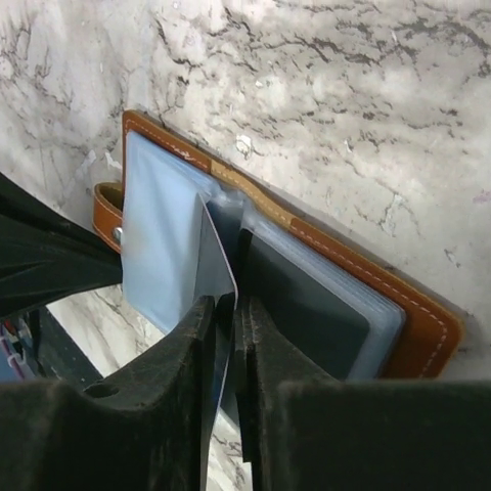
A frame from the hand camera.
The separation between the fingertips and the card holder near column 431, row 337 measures 2.5 in.
